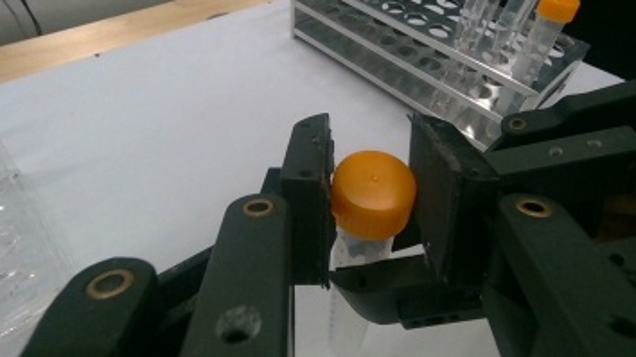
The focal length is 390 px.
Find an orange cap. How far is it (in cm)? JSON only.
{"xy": [374, 180], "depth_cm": 8.3}
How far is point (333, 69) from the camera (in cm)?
37.7
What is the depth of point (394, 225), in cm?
8.3
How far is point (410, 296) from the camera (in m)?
0.102
